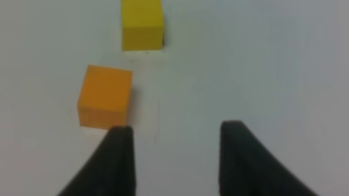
Input: The distance from the gripper fingertips to the loose orange cube seen at (105, 96) is what? Report lengths in centimetres.
Output: About 23.9 centimeters.
Input: How much farther forward along the tool axis is the loose yellow cube seen at (142, 22) than the fingertips? Report lengths in centimetres.
Output: 27.8 centimeters ahead.
Input: Would the tool's pointing direction hit within 5 centimeters of the loose yellow cube seen at (142, 22)?
Output: no
